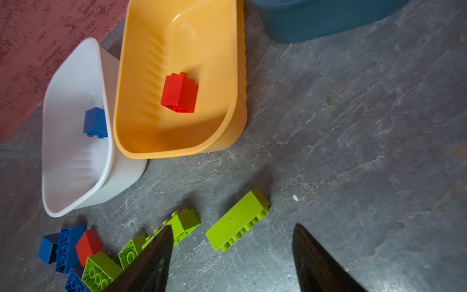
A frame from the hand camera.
Operator: To bring the white tub at <88, 171> to the middle of the view, should the viewport pan left or right?
Robot: left
Operator: Moving sideways at a steady speed, the white tub at <88, 171> would exit the picture slowest by heading which way, right or left?
Robot: right
